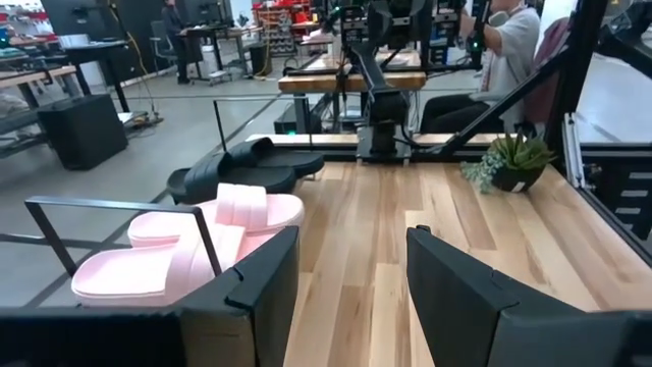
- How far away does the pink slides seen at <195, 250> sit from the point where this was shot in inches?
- It's 14.8 inches away.
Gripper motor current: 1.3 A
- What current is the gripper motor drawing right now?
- 1.3 A
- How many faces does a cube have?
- Six faces
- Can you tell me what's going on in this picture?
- A robot's gripper is over a wooden tabletop with pink slides, black slides and a potted plant around its edges, in a busy workshop with people in the background.
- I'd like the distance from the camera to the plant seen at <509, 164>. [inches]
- Estimated at 23.6 inches.
